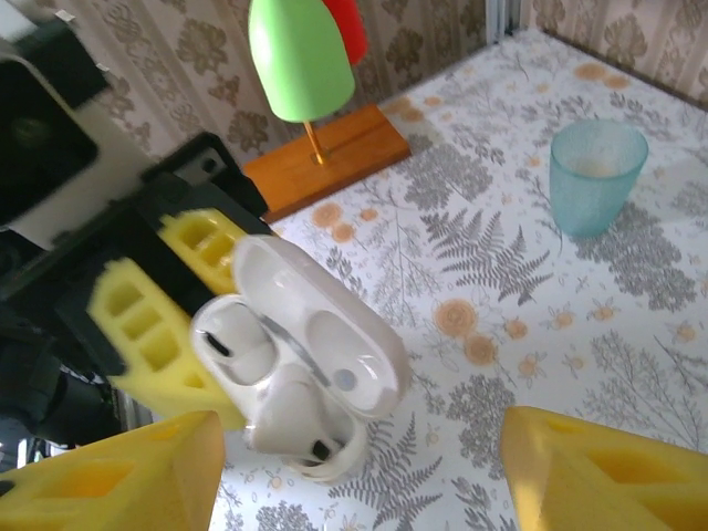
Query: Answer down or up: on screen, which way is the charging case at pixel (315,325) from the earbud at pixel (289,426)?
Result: Up.
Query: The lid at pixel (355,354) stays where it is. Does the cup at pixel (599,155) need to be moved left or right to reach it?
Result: Left.
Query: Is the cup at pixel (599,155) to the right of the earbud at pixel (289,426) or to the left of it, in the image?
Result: Right.
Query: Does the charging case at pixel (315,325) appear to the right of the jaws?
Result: Nope.
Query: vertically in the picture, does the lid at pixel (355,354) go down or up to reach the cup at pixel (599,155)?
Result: Up.
